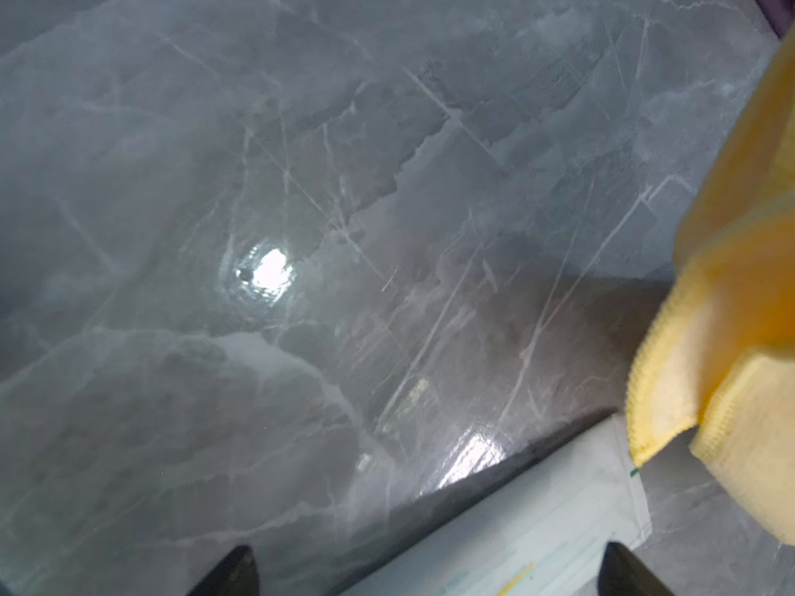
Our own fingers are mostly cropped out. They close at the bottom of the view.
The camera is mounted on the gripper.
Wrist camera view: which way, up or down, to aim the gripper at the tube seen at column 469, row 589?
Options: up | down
down
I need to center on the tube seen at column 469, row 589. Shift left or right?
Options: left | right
right
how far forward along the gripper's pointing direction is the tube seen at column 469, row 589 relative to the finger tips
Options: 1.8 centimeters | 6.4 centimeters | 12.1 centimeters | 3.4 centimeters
1.8 centimeters
